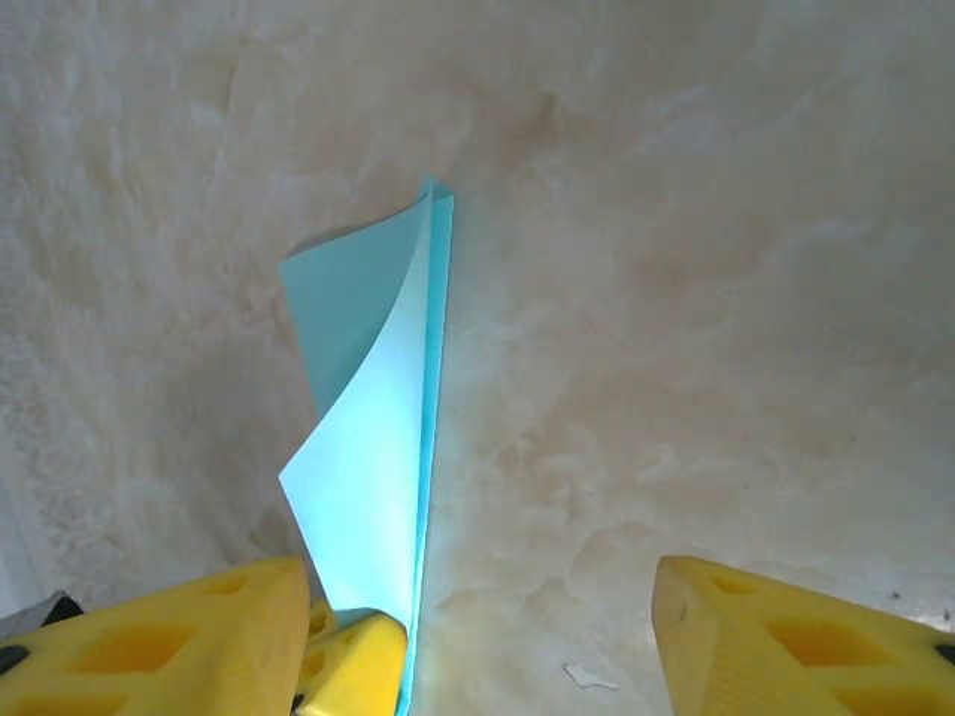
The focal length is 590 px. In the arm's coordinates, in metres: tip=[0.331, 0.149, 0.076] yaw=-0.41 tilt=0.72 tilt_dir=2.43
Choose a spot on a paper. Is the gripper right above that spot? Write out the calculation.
Paper: at (366, 291)
Where the gripper would land: (653, 458)
Error right in the image ≈ -0.099 m
Error up in the image ≈ 0.033 m
Image right, in the arm's axes = (cos(yaw), sin(yaw)) = (cos(-0.41), sin(-0.41)) = (0.917, -0.399)
Image up, in the arm's axes = (-sin(yaw), cos(yaw)) = (0.399, 0.917)
Move = error right · image right + error up · image up = -0.099 · (0.917, -0.399) + 0.033 · (0.399, 0.917) = (-0.078, 0.070) m
New position = tip + move = (0.331, 0.149) + (-0.078, 0.070) = (0.253, 0.219) m
Distance to move = √((-0.078)² + 0.070²) = 0.105 m
Lined up (within 0.02 m)? 0.105 ≥ 0.02, so no
